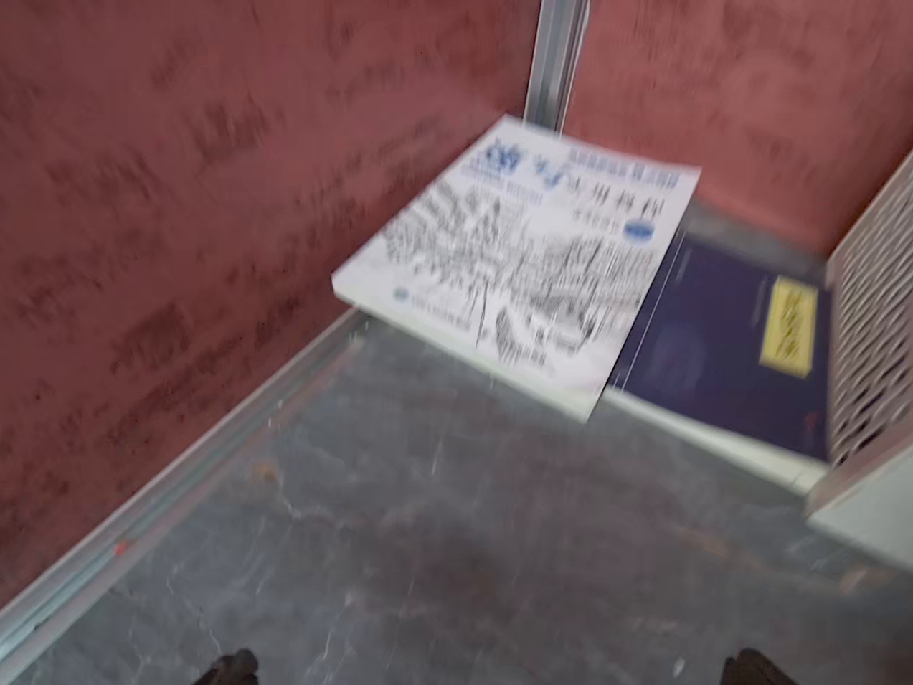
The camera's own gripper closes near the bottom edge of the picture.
Looking at this frame, how far are the fingertips from the sketch book @ column 514, row 252? Tell me briefly. The sketch book @ column 514, row 252 is 30.1 cm away.
What is the projected distance from the fingertips to the dark blue book @ column 716, row 333 along the approach direction? Tell me briefly. 26.0 cm.
Horizontal alignment with the dark blue book @ column 716, row 333 requires moving which way, left or right? Tell me briefly. Right, no doubt.
